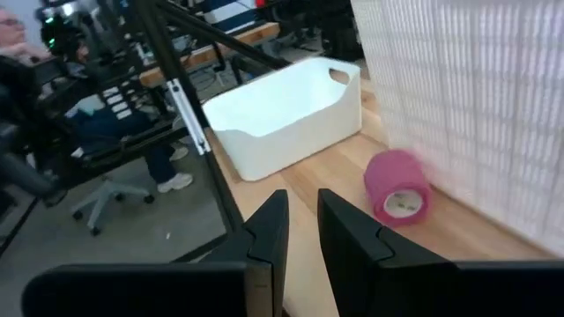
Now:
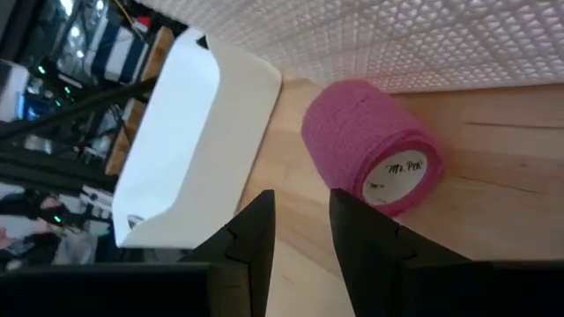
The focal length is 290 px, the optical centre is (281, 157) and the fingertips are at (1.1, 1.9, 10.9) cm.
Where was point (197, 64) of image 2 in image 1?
[316, 83]
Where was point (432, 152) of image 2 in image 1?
[425, 199]
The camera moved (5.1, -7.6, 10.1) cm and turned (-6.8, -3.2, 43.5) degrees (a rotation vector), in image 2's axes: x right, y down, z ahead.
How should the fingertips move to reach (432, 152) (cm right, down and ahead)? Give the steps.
Same point in image 1: (425, 199)
Lens distortion: small
Without the rotation = (425, 199) rotated by (6.8, 3.2, -43.5) degrees = (422, 47)
Shift in y = 47 − 152 = -105 px
Pixels from centre = 47 − 157 = -110 px
Depth = (focal length × move down − pixels from centre × move ahead) ÷ shift = (290 × (-7.6) − (-110) × 10.1) ÷ (-105) = (-2204 − (-1111)) ÷ (-105) = -1093 ÷ (-105) = 10.4 cm
Right of the camera = (x − centre x) × depth ÷ focal length = (432 − 281) × 10.4 ÷ 290 = 5.4 cm
Down from the camera = (y − centre y) × depth ÷ focal length = (152 − 157) × 10.4 ÷ 290 = -0.2 cm
From the fingertips = (right, down, depth) − fingertips = (5.4, -0.2, 10.4) − (1.1, 1.9, 10.9) = (4.3, -2.1, -0.5) cm
If I closed now, would that point be between the fingertips? no
